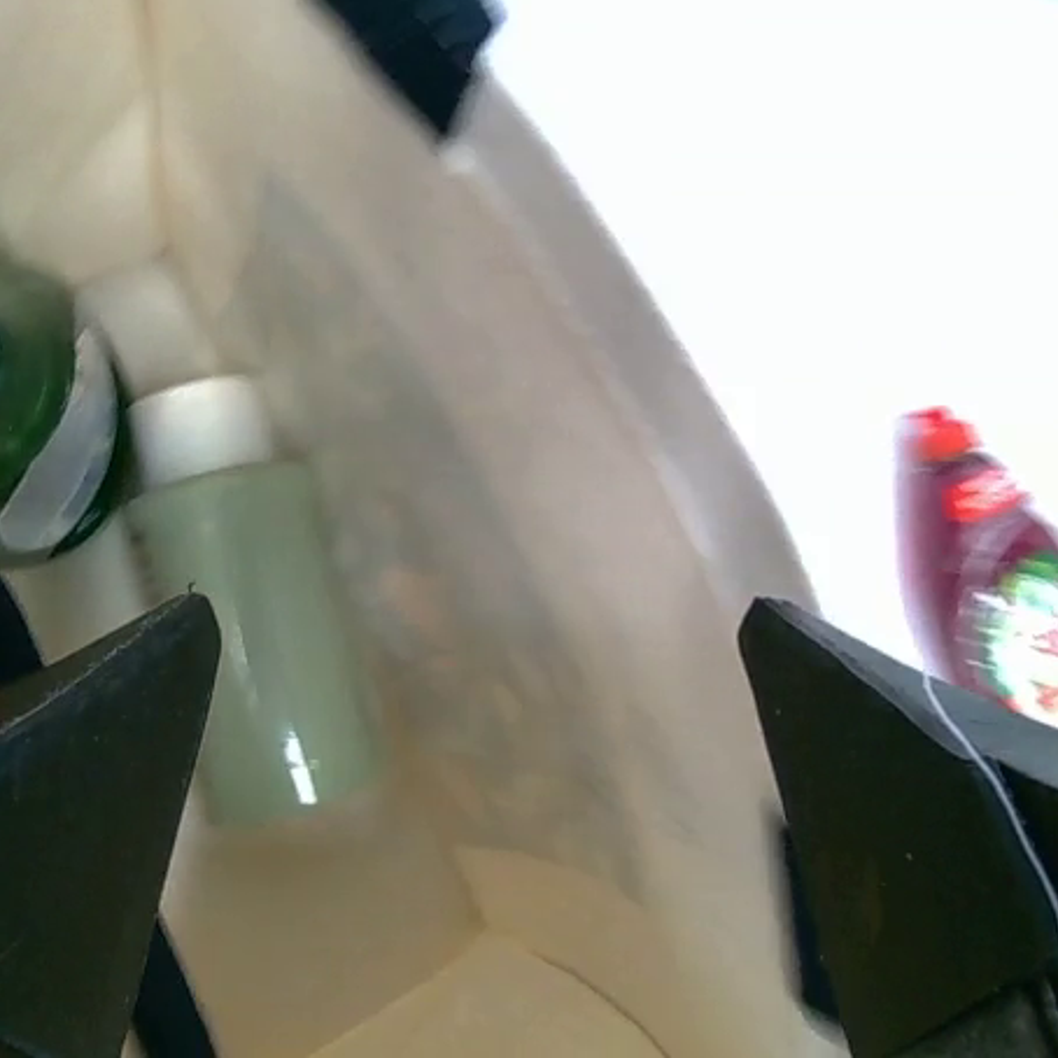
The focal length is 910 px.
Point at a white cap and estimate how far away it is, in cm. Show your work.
Pixel: (201, 427)
Endpoints: (135, 444), (264, 412)
Apparent size = √((264 - 135)² + (444 - 412)²) = 133 px
Physical size ≈ 4.6 cm
Distance from the camera = focal length × physical size / apparent size = 910 × 4.6 / 133 = 31.5 cm
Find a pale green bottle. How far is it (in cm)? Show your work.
Pixel: (227, 523)
Endpoints: (189, 383), (303, 811)
Apparent size = √((303 - 189)² + (811 - 383)²) = 443 px
Physical size ≈ 15.4 cm
Distance from the camera = focal length × physical size / apparent size = 910 × 15.4 / 443 = 31.6 cm
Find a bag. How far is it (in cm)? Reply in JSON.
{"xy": [537, 683], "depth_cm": 26.9}
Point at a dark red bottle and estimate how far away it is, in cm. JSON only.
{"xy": [998, 597], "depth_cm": 42.8}
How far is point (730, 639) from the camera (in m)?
0.180
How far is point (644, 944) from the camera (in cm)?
25.7
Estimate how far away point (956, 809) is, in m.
0.083
